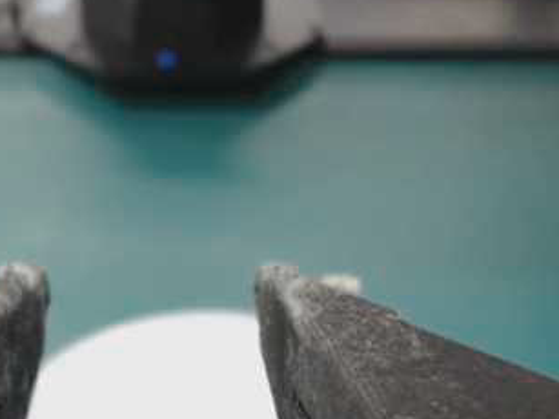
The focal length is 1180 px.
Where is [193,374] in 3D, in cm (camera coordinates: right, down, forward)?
(-3.4, 6.5, 46.5)

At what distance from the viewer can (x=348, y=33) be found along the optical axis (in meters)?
0.826

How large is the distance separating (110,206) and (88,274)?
0.201 ft

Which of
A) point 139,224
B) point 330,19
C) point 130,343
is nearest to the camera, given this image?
point 130,343

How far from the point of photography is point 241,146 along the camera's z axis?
69.6 centimetres

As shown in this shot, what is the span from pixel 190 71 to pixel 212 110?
2.7 cm

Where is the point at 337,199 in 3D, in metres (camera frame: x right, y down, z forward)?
(0.032, -0.005, 0.655)

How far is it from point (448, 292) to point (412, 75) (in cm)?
23.2

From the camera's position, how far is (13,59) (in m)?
0.773

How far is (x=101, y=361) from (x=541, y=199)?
1.020ft

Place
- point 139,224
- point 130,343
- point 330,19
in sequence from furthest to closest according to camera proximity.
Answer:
point 330,19 > point 139,224 > point 130,343

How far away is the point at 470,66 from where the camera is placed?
802 mm

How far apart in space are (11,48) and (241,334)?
37.1 cm

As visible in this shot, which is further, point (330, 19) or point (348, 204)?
point (330, 19)

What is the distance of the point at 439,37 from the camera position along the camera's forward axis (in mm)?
812

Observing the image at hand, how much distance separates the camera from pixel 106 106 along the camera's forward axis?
0.727m

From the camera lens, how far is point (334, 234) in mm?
628

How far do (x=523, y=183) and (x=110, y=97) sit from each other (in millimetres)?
255

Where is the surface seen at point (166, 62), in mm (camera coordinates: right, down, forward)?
(-69, -90, 728)

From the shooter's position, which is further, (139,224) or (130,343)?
(139,224)

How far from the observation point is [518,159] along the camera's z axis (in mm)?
702

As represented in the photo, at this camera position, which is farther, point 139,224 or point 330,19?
point 330,19

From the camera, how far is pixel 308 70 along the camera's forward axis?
0.784 m
